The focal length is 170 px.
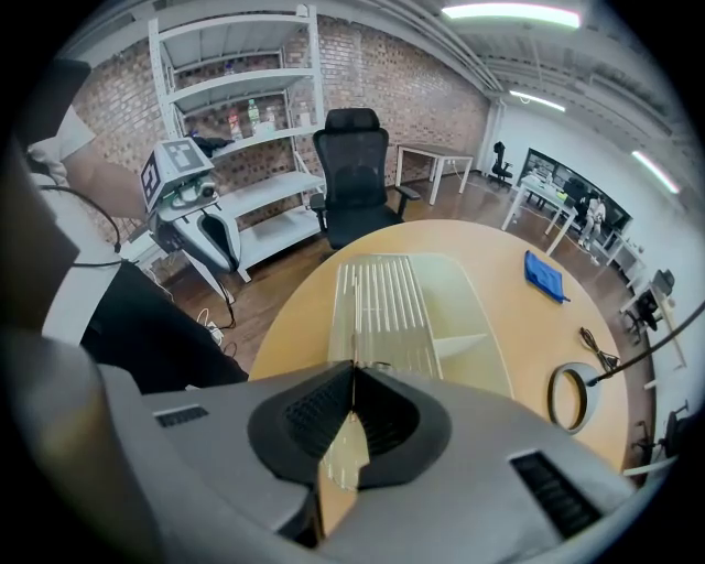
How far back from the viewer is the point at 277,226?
1503mm

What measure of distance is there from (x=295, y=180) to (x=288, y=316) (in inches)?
54.17

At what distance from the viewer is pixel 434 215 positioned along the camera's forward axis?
75.46 inches

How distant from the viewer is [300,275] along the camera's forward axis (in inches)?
51.58

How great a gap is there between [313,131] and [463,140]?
12.026 feet

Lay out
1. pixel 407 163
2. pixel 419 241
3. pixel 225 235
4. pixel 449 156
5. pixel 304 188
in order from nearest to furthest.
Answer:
pixel 225 235 → pixel 419 241 → pixel 304 188 → pixel 449 156 → pixel 407 163

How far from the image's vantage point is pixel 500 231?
0.436m

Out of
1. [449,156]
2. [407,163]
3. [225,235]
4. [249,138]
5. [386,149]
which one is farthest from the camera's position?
[407,163]

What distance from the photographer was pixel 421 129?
1.990 m

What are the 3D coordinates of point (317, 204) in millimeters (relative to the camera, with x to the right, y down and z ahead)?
(-182, -375, 814)

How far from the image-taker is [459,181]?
2856mm

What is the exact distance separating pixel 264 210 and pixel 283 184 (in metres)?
0.505

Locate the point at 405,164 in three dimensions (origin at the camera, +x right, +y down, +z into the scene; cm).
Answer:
(84.1, -177.5, 228.5)

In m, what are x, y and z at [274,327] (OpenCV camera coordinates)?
(-0.136, 0.090, 0.268)

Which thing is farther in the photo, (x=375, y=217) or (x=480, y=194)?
(x=480, y=194)

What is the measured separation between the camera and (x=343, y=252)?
15.29 inches

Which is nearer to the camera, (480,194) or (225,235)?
(225,235)

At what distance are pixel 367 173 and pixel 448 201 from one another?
183.8 cm

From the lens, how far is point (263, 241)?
1.351 meters

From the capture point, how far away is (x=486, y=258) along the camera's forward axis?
1.188 feet

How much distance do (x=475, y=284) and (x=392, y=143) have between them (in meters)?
2.499

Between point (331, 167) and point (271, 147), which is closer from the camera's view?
point (331, 167)

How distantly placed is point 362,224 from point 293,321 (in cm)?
86.2
